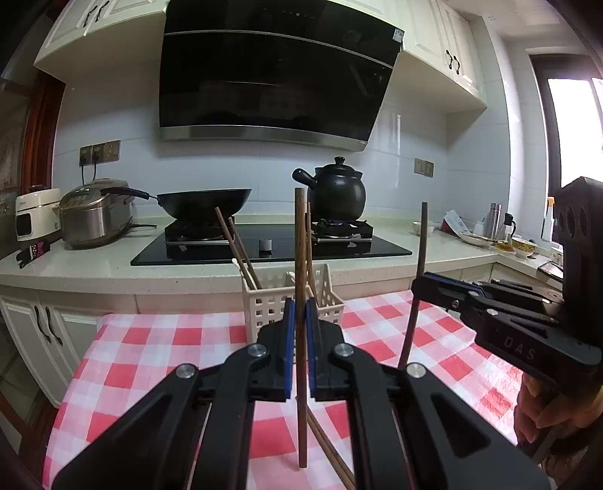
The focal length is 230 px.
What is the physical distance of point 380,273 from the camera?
562 mm

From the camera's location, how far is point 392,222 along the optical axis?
1234 millimetres

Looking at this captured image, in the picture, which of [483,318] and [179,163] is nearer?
[483,318]

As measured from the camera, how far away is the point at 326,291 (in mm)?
393

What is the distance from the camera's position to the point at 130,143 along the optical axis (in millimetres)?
756

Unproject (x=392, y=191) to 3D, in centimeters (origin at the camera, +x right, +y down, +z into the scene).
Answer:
(51.4, -31.8, 121.2)

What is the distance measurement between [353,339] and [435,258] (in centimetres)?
43.0

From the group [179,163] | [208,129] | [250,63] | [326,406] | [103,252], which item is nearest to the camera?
[326,406]

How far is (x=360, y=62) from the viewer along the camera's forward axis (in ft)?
2.219

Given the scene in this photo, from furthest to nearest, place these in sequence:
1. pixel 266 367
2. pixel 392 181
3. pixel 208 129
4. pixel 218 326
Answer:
pixel 392 181, pixel 208 129, pixel 218 326, pixel 266 367

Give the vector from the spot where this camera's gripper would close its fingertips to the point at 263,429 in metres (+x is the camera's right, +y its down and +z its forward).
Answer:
(-0.046, 0.190, 0.091)

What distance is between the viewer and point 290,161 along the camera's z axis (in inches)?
39.80

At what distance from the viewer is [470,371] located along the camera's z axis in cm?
29.3

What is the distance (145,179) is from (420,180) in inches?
58.52

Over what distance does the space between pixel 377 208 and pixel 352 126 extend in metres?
0.482

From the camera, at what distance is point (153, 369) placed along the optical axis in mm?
284

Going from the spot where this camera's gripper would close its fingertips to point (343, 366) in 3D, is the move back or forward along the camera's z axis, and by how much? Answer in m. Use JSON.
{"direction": "back", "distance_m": 0.057}

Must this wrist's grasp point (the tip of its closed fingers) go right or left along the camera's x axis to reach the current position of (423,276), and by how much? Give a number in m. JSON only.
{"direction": "right", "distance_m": 0.090}

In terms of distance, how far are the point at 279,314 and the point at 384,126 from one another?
46.90 inches

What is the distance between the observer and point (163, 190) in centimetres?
87.2

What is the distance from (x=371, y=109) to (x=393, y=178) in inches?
17.91

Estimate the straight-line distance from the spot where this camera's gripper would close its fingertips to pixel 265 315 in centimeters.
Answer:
18.5

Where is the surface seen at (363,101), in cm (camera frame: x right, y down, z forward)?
(26.3, -61.6, 81.5)

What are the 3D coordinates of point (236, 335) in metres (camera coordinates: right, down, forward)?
(-0.124, 0.167, 0.414)

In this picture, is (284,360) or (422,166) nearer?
(284,360)

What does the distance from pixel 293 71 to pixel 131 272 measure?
2.719 feet

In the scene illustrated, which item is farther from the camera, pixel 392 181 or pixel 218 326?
pixel 392 181
